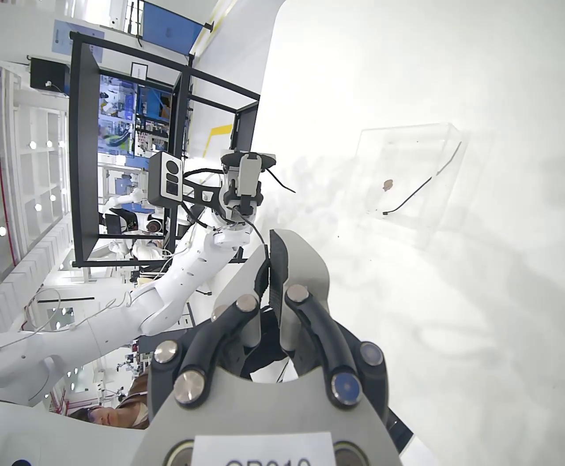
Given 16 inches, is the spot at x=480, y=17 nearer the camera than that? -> Yep.
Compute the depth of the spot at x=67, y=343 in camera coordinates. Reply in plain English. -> It's 15.5 inches away.
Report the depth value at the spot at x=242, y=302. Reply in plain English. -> Around 3.2 inches.
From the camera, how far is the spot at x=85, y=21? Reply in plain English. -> Roughly 118.3 inches.
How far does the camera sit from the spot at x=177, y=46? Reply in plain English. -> Maybe 119.6 inches.
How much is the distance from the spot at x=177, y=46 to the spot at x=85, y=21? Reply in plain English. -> Straight line: 69.3 inches.
